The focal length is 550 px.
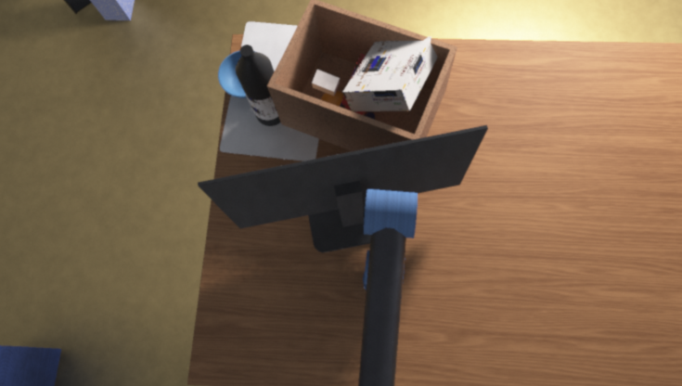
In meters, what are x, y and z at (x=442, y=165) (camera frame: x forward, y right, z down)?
(1.168, 0.216, -0.058)

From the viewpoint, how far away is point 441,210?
1.41 meters

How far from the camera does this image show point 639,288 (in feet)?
4.36

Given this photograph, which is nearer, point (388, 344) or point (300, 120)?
point (388, 344)

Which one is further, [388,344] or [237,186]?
[237,186]

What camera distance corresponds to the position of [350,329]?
52.59 inches

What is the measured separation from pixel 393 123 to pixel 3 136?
6.546 feet

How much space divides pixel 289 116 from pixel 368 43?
280 mm

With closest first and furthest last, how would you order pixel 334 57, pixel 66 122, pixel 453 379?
pixel 453 379
pixel 334 57
pixel 66 122

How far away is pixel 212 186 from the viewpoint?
3.365 ft

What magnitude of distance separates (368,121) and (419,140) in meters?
0.27

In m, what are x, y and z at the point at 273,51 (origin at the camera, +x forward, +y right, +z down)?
(1.577, -0.195, -0.406)

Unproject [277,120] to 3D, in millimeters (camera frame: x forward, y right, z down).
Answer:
(1488, -171, -198)

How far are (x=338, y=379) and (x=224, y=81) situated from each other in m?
0.85

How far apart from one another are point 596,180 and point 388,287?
32.48 inches

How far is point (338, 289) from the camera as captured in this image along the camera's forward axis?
53.79 inches

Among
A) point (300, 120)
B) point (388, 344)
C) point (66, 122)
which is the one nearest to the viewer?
point (388, 344)

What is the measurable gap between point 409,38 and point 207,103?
56.12 inches

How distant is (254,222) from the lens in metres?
1.30

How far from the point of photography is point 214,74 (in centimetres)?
256.1

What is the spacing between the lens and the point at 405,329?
1329 millimetres

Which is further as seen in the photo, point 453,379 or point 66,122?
point 66,122

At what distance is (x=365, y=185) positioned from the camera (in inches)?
47.04
